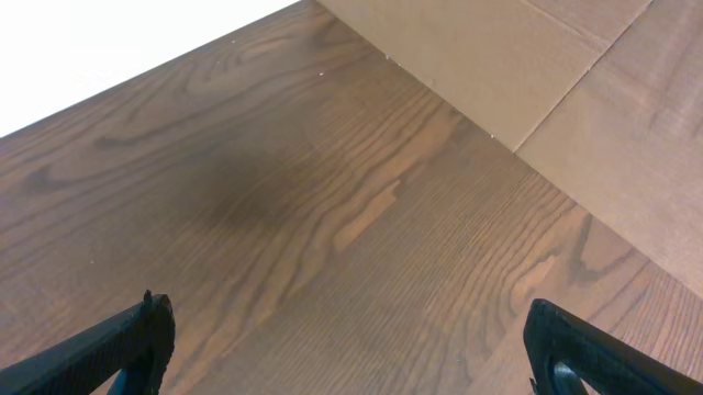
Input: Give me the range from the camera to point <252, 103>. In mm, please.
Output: 465 millimetres
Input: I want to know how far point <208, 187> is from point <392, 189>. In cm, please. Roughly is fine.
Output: 21 centimetres
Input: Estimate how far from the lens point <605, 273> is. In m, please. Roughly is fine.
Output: 0.42 metres
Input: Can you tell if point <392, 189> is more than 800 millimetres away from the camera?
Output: no
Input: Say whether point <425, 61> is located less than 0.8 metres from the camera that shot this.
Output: yes
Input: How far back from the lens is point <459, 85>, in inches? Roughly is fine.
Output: 19 inches
